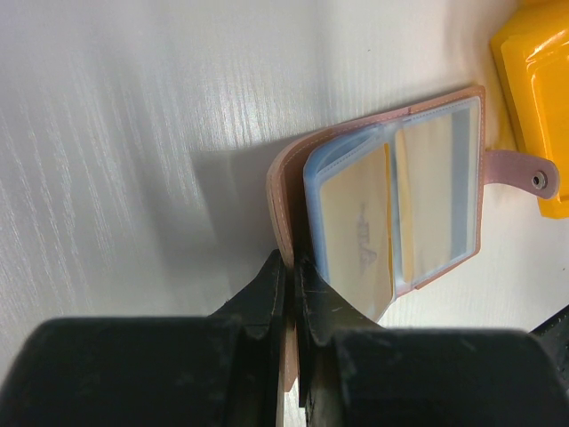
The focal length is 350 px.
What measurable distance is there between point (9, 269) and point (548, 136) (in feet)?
0.855

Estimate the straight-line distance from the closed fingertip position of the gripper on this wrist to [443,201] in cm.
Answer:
9.1

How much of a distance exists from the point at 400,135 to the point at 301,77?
0.053 metres

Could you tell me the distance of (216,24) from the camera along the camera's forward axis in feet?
0.375

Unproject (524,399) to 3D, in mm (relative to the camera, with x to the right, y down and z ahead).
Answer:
(20, 16, 29)

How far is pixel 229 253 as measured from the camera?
0.139 m

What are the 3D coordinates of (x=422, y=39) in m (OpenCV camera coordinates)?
(0.063, -0.082, 0.162)

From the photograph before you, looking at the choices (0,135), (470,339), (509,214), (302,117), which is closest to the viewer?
(470,339)

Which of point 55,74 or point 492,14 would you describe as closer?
point 55,74

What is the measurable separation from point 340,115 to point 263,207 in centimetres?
5.2

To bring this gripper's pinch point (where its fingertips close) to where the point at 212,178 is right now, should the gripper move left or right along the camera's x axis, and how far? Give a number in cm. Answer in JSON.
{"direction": "left", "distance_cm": 2.9}

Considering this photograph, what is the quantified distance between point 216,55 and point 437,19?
11.3cm

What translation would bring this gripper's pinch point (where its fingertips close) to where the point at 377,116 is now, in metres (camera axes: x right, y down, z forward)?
(0.039, -0.063, 0.007)

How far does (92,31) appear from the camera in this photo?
98mm

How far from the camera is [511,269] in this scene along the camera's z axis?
0.269 metres

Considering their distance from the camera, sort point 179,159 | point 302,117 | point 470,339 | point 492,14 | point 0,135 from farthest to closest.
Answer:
point 492,14 → point 302,117 → point 179,159 → point 0,135 → point 470,339

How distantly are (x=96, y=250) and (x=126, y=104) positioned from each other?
48mm

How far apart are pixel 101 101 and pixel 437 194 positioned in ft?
0.509

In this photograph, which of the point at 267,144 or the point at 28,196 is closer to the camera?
the point at 28,196

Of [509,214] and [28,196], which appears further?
[509,214]

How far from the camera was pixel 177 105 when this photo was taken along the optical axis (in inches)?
4.53

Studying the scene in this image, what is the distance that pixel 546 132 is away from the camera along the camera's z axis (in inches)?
7.77

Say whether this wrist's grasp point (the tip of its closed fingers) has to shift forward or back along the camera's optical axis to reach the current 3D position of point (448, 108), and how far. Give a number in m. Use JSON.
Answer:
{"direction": "forward", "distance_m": 0.019}

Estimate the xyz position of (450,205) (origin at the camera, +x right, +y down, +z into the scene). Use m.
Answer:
(0.087, -0.005, 0.187)

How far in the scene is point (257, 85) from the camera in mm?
127

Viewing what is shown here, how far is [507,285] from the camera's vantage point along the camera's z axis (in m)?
0.272

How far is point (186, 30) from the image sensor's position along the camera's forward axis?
11.0 cm
